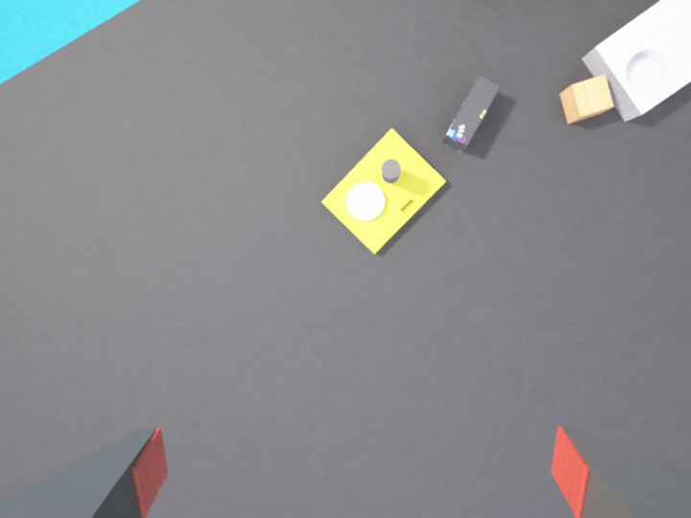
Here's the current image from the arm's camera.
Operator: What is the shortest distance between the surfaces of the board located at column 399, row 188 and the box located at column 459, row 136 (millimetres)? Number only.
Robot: 29
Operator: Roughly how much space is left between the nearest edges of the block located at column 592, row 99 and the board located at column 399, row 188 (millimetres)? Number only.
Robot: 143
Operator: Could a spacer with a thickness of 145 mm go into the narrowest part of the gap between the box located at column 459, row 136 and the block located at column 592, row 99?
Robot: no
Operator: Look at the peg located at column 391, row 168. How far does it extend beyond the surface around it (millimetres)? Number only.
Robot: 56
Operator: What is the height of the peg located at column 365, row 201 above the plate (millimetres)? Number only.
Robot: 8
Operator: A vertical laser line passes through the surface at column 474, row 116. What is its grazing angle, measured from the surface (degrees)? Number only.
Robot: 90
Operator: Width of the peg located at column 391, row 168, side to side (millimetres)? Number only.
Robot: 19
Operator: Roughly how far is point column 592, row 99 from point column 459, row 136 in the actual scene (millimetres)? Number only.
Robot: 135
